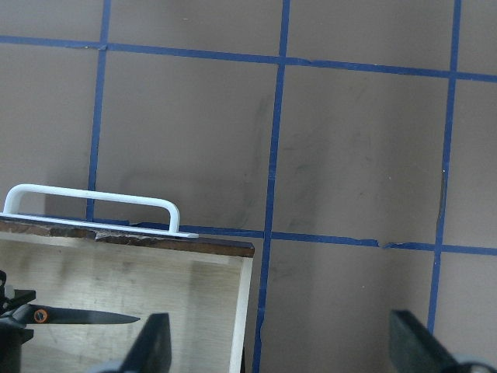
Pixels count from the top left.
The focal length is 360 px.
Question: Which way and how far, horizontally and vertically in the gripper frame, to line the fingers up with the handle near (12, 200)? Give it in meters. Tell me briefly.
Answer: Shift 0.241 meters to the left and 0.028 meters up.

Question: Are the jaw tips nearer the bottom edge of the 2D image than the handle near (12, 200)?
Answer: Yes.

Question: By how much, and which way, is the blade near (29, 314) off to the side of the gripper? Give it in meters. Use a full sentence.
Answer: The sideways correction needed to align the end effector with the blade near (29, 314) is 0.194 meters to the left.

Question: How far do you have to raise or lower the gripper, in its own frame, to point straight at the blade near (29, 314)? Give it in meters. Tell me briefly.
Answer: The gripper should go 0.059 meters down.

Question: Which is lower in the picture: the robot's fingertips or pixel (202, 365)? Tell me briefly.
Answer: In the picture, pixel (202, 365) appears lower than the robot's fingertips.

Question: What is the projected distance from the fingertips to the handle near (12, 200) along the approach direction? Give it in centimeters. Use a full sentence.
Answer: The gripper's remaining advance to be level with the handle near (12, 200) is 18.9 centimeters.

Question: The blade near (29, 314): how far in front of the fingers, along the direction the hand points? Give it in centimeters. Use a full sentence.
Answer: Counting only the direction the gripper points, the blade near (29, 314) is ahead of the jaw tips by 13.1 centimeters.

